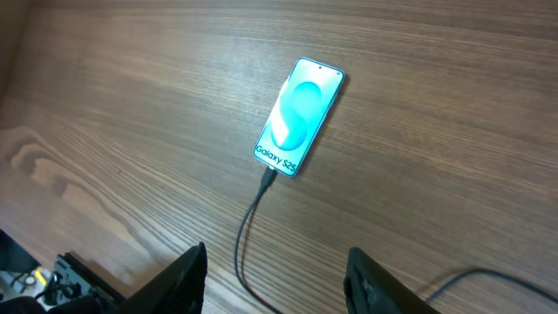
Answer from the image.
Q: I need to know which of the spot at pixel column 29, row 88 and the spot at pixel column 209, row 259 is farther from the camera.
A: the spot at pixel column 29, row 88
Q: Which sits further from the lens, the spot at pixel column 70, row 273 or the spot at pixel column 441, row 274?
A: the spot at pixel column 70, row 273
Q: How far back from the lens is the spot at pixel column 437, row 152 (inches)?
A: 11.9 inches
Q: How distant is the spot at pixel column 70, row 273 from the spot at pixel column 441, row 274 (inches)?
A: 22.0 inches
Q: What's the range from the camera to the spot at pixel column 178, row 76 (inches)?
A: 18.2 inches
